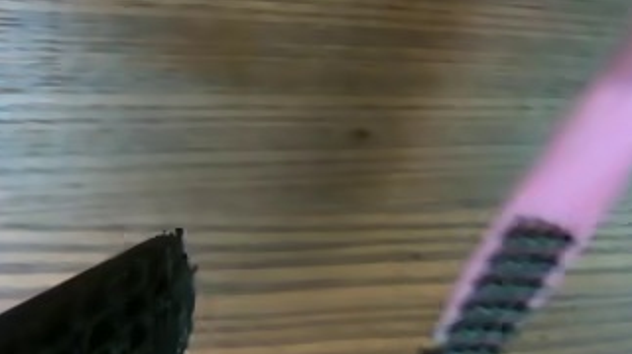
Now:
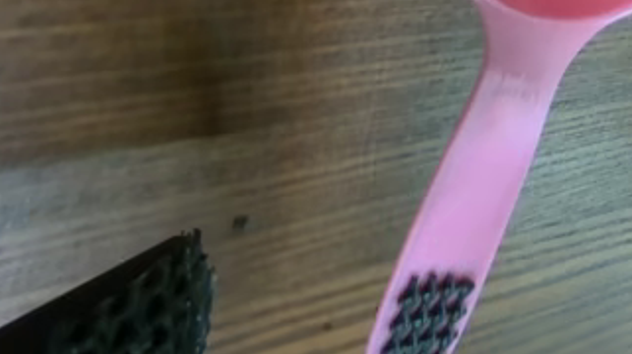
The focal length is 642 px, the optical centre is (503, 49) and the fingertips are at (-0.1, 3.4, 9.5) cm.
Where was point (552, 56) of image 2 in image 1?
out of view
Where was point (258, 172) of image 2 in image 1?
[387, 90]
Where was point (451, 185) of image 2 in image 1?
[576, 137]
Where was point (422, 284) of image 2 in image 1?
[527, 227]
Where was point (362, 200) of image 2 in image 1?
[475, 142]
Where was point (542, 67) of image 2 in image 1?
out of view
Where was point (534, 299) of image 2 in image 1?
[611, 284]
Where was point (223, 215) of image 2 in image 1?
[347, 123]
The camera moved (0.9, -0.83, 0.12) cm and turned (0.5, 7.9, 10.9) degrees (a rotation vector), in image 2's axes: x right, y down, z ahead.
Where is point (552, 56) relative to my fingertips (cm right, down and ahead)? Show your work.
In image 1: out of view, so can't triangulate
Depth: about 10.3 cm
Right of the camera = (x - centre x) * depth / focal length = (552 - 503) * 10.3 / 642 = 0.8 cm
Down from the camera = (y - centre y) * depth / focal length = (56 - 49) * 10.3 / 642 = 0.1 cm
From the fingertips = (right, down, depth) - fingertips = (0.8, 0.1, 10.3) - (-0.1, 3.4, 9.5) = (0.9, -3.3, 0.8) cm
Would the fingertips close on that exact spot? no
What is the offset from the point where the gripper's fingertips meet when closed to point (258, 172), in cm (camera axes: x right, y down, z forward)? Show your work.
In image 1: (387, 90)
Lens distortion: small
Without the rotation = (387, 90) rotated by (-0.5, -7.9, -10.9) degrees = (304, 128)
Disparity in x = 304 - 258 = 46 px
Pixels from centre = 304 - 503 = -199 px
Depth = (focal length * move right - pixels from centre * move ahead) / disparity = (642 * 0.9 - (-199) * 0.12) / 46 = (577.8 - (-23.88)) / 46 = 601.68 / 46 = 13.1 cm
Right of the camera = (x - centre x) * depth / focal length = (258 - 503) * 13.1 / 642 = -5.0 cm
Down from the camera = (y - centre y) * depth / focal length = (172 - 49) * 13.1 / 642 = 2.5 cm
From the fingertips = (right, down, depth) - fingertips = (-5.0, 2.5, 13.1) - (-0.1, 3.4, 9.5) = (-4.9, -0.9, 3.6) cm
Would the fingertips close on that exact spot? no
